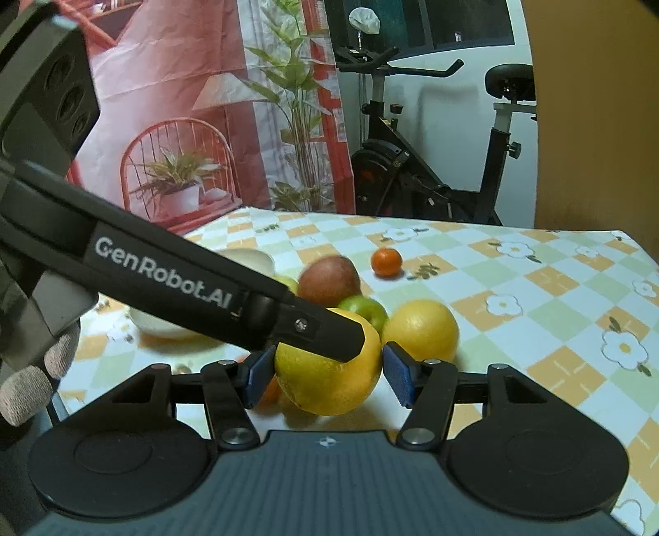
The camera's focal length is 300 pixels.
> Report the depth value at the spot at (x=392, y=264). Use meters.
About 0.341 meters.
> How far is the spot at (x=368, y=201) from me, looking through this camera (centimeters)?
Close to 137.6 centimeters.
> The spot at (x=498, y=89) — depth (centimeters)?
Roughly 64.3 centimeters.
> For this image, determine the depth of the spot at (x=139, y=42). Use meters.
That's 0.641 meters.
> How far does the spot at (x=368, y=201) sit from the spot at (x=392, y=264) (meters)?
They're about 1.087 meters apart.
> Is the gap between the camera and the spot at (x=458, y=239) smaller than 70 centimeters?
yes
